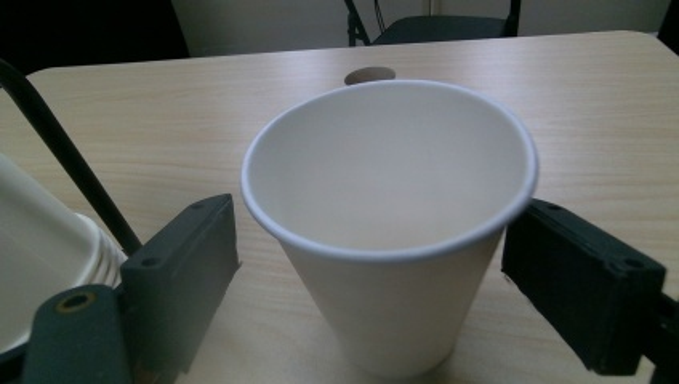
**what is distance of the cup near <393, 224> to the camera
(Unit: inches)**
5.7

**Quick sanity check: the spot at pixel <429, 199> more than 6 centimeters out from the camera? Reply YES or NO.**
YES

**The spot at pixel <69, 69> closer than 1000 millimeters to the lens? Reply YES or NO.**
YES

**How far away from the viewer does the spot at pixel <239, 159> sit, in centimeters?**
26.4

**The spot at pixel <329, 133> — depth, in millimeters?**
125

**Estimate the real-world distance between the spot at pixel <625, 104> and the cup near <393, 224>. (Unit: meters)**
0.217

